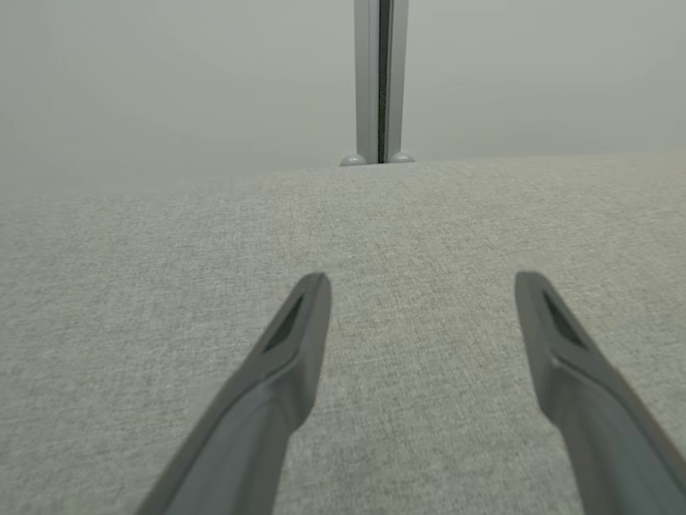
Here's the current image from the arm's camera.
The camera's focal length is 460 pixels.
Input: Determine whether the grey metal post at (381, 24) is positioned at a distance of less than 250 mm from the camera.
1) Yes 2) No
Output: 2) No
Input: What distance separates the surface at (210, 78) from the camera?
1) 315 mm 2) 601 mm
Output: 2) 601 mm
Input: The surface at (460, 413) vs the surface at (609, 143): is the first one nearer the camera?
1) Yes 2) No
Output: 1) Yes
